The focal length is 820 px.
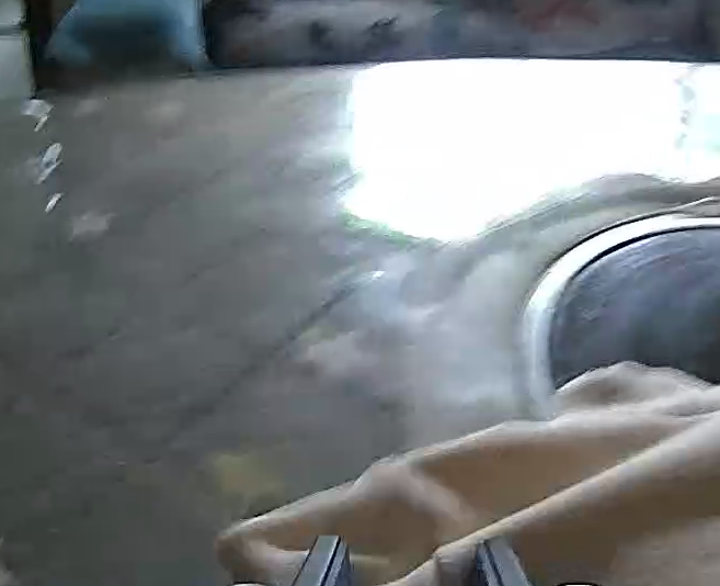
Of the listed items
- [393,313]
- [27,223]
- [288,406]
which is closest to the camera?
[288,406]

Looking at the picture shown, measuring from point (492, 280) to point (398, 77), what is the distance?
9.32 inches

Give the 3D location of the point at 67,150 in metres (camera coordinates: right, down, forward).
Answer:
(-0.158, -0.078, 0.415)

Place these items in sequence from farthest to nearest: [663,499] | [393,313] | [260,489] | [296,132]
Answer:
[296,132] > [393,313] > [260,489] > [663,499]

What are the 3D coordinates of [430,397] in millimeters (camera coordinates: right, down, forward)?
(22, 33, 254)

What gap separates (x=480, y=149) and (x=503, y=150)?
0.039 ft

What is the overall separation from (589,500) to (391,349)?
10.8 centimetres

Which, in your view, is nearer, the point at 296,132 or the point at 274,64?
the point at 296,132

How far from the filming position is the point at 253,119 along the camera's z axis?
447mm

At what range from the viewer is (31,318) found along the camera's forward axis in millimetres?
288

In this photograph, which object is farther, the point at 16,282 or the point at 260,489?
the point at 16,282

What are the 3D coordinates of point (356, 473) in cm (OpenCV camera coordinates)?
(-0.1, 5.1, 22.6)

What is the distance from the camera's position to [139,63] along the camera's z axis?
110.7 cm

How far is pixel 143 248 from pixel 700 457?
0.766 feet

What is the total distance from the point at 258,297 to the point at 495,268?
0.09 meters

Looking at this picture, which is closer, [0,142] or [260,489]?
[260,489]

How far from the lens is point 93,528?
0.682 feet

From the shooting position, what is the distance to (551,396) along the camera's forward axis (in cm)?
25.2

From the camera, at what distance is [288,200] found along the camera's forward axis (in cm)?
36.3

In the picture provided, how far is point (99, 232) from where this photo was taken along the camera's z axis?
1.123 feet

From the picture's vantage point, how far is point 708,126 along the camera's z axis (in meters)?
0.46

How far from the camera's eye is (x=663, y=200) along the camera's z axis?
14.67 inches

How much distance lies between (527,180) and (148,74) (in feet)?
2.84
